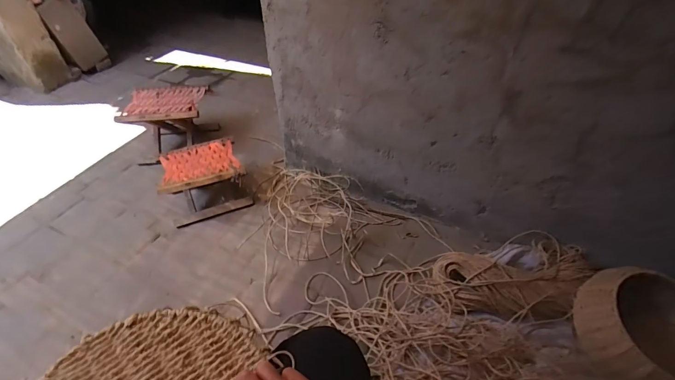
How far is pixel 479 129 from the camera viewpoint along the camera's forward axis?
0.981 m

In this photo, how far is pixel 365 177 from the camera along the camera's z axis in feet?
4.407

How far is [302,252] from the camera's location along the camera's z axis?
1.184 meters

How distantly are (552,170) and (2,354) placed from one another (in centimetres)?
160.4

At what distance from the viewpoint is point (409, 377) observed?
84.8 centimetres

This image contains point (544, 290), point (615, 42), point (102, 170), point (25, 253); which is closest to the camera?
point (615, 42)

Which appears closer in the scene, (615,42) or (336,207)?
(615,42)

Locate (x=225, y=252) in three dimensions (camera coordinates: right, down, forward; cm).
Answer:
(-38.1, 21.3, 119.3)

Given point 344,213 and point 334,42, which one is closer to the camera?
point 334,42

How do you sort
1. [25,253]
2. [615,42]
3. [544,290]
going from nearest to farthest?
[615,42]
[544,290]
[25,253]

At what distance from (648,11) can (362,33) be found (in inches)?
23.65

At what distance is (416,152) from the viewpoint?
1155 mm

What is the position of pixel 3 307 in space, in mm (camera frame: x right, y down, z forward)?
(-1002, 353, 1050)

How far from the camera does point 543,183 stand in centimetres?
103.0

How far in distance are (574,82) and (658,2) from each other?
0.627 ft

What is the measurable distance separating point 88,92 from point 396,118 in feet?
6.438

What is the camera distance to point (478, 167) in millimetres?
1075

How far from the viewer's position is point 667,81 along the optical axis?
715 millimetres

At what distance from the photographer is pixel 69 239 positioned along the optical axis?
3.993 feet

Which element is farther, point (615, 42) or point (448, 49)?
point (448, 49)

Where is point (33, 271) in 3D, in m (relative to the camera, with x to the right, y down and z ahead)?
(-0.982, 0.263, 1.132)

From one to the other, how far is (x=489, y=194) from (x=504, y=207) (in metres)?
0.067

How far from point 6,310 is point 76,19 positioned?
74.65 inches
